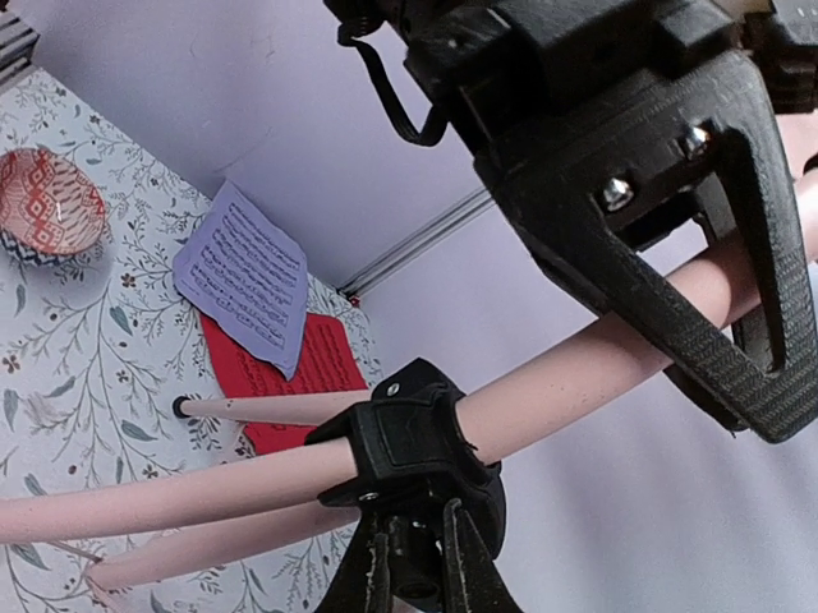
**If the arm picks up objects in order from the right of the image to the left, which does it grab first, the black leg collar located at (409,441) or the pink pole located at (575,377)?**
The pink pole.

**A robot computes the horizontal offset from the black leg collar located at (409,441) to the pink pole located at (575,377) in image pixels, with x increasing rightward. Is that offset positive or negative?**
Positive.

